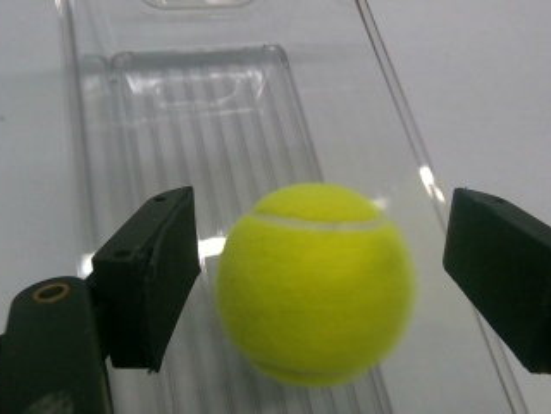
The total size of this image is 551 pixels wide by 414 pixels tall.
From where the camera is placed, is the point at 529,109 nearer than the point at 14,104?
No

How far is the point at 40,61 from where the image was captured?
19.3cm

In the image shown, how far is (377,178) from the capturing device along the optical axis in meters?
0.20

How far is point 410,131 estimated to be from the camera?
21.6cm

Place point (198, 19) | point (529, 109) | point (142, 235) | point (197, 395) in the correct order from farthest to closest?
point (529, 109) > point (198, 19) > point (197, 395) > point (142, 235)

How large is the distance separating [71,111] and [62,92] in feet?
0.04

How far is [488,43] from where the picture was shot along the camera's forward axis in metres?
0.25

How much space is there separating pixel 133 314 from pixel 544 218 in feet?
0.77

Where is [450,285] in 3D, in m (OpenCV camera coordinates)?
(0.090, 0.040, 0.189)

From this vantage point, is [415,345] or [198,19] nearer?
[415,345]

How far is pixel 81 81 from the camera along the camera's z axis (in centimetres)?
19.2

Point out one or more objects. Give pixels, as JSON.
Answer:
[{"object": "clear tray", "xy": [133, 95]}, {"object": "tennis ball", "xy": [315, 285]}]

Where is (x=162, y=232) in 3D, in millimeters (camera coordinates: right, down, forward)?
(-24, 5, 79)

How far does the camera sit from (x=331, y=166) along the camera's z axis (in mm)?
200

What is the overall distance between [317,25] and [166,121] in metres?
0.11

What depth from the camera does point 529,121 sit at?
0.24 meters

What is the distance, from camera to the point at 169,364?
0.524 feet

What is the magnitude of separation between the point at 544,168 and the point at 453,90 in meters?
0.07
